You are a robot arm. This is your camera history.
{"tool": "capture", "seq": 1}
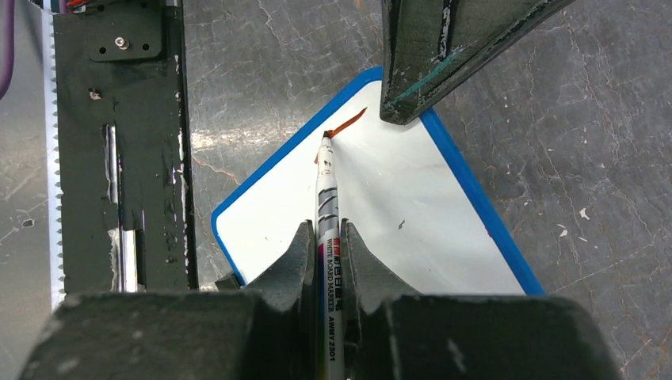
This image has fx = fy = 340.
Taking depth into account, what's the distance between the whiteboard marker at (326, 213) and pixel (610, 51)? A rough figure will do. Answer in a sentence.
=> As the crow flies, the whiteboard marker at (326, 213) to pixel (610, 51) is 13 inches.
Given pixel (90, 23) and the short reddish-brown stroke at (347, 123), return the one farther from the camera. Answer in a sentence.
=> Of pixel (90, 23) and the short reddish-brown stroke at (347, 123), the more distant from the viewpoint is pixel (90, 23).
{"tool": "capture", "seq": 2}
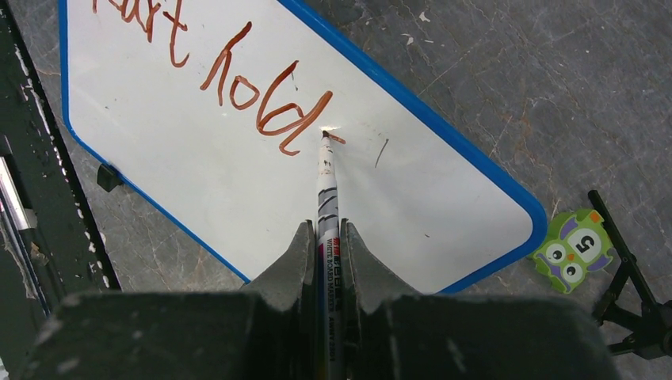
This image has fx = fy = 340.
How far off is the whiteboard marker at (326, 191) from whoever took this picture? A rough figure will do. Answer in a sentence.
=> The whiteboard marker at (326, 191) lies at roughly 6 inches from the camera.
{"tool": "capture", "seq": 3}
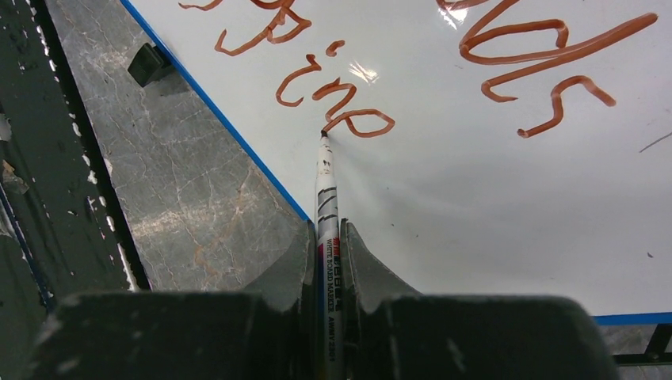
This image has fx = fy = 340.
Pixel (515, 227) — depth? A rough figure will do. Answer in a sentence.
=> In camera coordinates, pixel (515, 227) has a depth of 6 inches.
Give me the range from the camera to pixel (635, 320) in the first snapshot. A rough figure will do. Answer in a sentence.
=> Seen from the camera, pixel (635, 320) in the first snapshot lies at a depth of 12 inches.
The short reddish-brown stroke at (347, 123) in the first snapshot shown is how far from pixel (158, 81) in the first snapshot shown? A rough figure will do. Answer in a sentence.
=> Pixel (158, 81) in the first snapshot shown and the short reddish-brown stroke at (347, 123) in the first snapshot shown sit about 9 inches from each other.
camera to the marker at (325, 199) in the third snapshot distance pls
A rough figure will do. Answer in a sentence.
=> The camera is separated from the marker at (325, 199) in the third snapshot by 6 inches.
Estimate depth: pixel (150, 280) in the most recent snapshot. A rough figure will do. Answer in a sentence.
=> Pixel (150, 280) in the most recent snapshot has a depth from the camera of 10 inches.
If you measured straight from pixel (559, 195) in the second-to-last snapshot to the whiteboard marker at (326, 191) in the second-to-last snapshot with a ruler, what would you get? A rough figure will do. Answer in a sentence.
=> A straight line from pixel (559, 195) in the second-to-last snapshot to the whiteboard marker at (326, 191) in the second-to-last snapshot would be 11 inches long.
